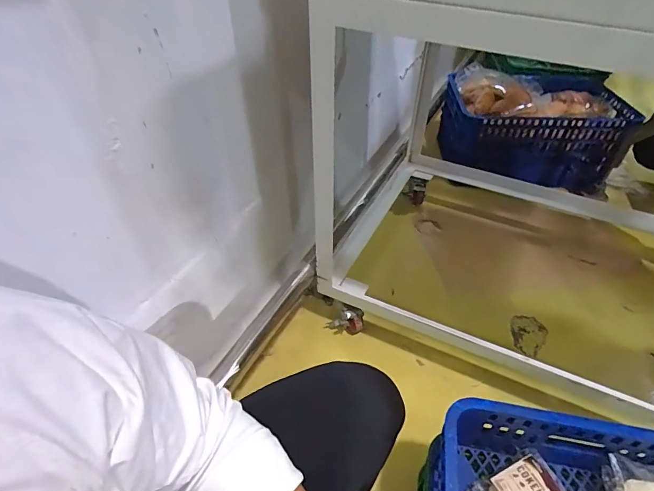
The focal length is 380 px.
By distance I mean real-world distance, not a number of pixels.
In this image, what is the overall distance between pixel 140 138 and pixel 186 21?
199mm

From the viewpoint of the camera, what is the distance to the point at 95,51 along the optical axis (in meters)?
0.438

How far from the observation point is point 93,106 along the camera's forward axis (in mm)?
466

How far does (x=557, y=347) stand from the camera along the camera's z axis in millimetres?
900

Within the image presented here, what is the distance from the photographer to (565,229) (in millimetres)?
1251

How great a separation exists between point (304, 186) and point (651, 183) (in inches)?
57.03

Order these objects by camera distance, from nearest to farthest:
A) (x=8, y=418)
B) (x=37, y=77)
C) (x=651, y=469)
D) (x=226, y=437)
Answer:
(x=8, y=418)
(x=226, y=437)
(x=37, y=77)
(x=651, y=469)

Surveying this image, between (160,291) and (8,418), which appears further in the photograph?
(160,291)

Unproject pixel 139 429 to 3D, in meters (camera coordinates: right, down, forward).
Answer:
(-0.108, 0.107, 0.222)

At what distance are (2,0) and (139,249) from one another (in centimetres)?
32.5

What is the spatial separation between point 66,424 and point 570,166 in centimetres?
155.4

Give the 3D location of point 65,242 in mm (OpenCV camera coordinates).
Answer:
(-326, -2, 495)

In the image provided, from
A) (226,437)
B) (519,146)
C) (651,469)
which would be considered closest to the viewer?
(226,437)

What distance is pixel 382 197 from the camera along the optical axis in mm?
1123

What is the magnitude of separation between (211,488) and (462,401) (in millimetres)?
373

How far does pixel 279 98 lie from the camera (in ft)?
2.995

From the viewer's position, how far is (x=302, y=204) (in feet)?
3.709

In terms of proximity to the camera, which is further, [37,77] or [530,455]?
[530,455]

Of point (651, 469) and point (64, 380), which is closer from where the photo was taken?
point (64, 380)

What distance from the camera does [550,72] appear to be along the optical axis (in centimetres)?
143.1

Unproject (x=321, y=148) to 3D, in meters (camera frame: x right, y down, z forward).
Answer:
(-0.007, -0.170, 0.671)

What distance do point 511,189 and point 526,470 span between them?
958 mm

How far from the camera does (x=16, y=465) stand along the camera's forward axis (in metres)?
0.162
